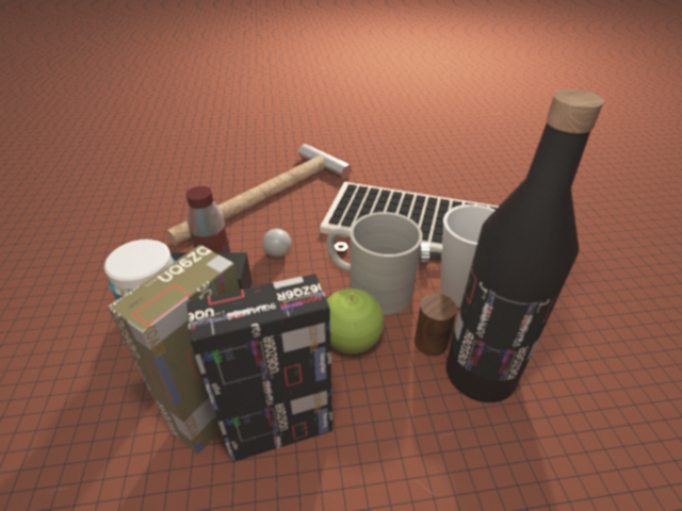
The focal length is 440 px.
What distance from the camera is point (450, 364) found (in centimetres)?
46.7

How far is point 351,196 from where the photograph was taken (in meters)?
0.712

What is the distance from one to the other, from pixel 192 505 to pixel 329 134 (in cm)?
71.4

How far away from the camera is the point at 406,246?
55.6 centimetres

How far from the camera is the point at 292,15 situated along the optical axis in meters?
1.662

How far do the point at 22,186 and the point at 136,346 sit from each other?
24.32 inches

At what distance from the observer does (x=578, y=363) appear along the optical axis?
1.610ft

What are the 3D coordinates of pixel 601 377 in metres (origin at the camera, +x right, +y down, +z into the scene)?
(0.280, 0.131, 0.477)

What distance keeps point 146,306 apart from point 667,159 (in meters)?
0.943

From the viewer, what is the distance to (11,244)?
2.118 ft

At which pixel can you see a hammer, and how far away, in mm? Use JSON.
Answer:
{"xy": [273, 187], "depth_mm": 725}

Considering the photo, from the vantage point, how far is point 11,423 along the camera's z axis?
0.437 meters

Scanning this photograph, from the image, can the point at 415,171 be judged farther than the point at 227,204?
Yes

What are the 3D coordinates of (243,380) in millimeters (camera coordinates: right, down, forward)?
(-74, 95, 336)

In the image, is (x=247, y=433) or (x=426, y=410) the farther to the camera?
(x=426, y=410)

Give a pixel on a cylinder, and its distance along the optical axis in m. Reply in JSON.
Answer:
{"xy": [435, 324], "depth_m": 0.463}

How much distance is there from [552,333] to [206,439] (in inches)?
15.64

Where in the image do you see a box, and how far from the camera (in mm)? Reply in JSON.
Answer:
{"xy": [168, 343], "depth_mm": 322}

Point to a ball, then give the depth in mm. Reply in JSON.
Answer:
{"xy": [276, 243], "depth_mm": 597}

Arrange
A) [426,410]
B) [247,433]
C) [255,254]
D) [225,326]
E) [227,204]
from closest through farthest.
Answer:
[225,326]
[247,433]
[426,410]
[255,254]
[227,204]

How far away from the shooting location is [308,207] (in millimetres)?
718
